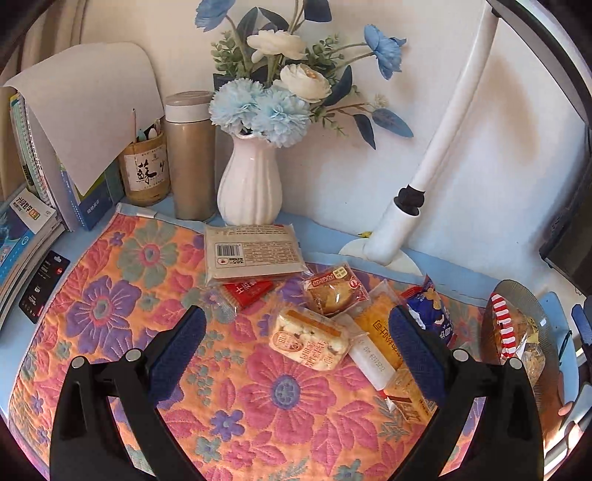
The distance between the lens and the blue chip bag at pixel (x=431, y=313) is 23.2 cm.
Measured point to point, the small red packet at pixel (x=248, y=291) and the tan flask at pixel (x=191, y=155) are 18.5 cm apart.
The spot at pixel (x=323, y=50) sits 18.3 cm from the camera.
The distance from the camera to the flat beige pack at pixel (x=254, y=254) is 27.1 cm.
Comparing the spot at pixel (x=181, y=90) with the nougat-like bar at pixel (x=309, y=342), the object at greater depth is the spot at pixel (x=181, y=90).
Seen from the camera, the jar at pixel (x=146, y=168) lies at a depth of 29.6 cm.
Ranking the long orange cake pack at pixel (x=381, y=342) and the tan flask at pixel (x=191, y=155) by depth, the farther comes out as the tan flask.
